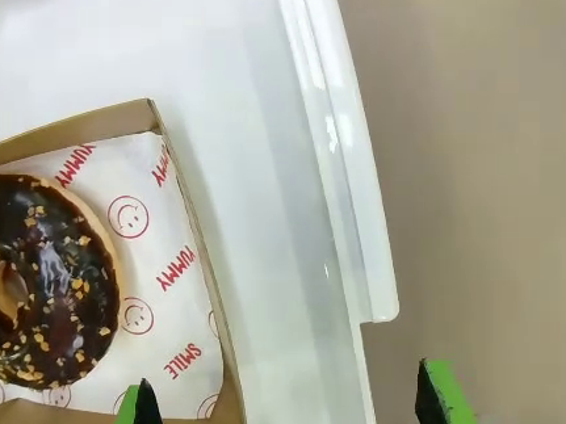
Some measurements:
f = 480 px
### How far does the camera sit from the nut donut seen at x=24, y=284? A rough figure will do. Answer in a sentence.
In this image, the depth of the nut donut seen at x=24, y=284 is roughly 0.17 meters.

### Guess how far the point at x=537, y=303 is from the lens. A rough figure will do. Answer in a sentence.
The camera sees the point at x=537, y=303 at a depth of 0.21 meters.

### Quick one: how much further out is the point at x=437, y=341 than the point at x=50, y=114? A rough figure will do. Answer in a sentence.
How much farther the point at x=437, y=341 is than the point at x=50, y=114 from the camera: 0.04 meters.

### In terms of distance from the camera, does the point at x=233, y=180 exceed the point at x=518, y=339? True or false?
false

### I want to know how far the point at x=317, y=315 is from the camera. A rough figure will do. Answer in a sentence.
The point at x=317, y=315 lies at roughly 0.20 meters from the camera.

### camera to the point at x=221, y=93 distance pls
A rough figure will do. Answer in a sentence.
The z-distance from the camera to the point at x=221, y=93 is 0.17 meters.

